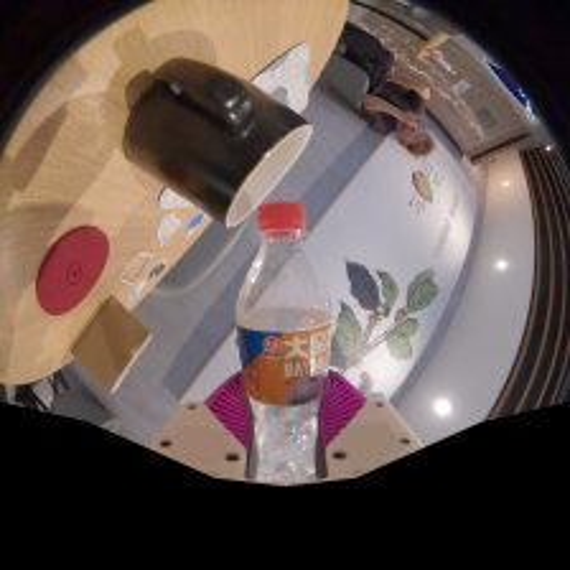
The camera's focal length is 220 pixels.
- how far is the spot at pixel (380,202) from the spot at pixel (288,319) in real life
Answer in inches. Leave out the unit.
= 55.8
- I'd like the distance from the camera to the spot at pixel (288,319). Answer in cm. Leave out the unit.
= 10.4
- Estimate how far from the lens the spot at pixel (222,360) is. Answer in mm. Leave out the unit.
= 1147
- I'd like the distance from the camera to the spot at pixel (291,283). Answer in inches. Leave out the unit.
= 4.3
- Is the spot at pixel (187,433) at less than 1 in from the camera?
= No.
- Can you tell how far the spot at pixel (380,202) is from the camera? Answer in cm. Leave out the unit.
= 126.5
